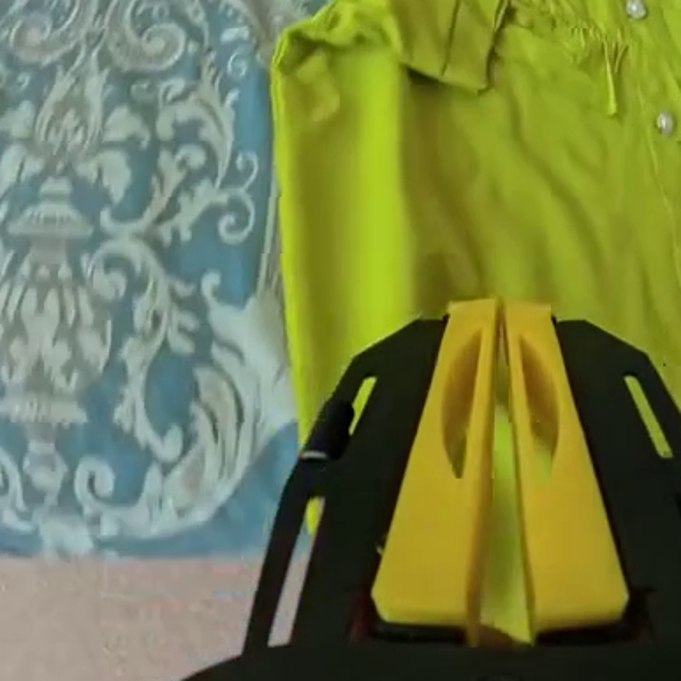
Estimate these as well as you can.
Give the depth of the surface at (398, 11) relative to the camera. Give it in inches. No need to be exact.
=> Somewhere near 13 in.
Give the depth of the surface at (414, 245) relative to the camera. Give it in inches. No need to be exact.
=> Somewhere near 13 in.
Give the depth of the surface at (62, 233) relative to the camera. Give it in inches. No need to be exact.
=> Somewhere near 12 in.
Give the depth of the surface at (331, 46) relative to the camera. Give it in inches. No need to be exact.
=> Somewhere near 13 in.
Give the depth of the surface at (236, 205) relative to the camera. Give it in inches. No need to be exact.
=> Somewhere near 13 in.
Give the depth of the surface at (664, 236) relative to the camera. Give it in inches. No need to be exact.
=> Somewhere near 15 in.
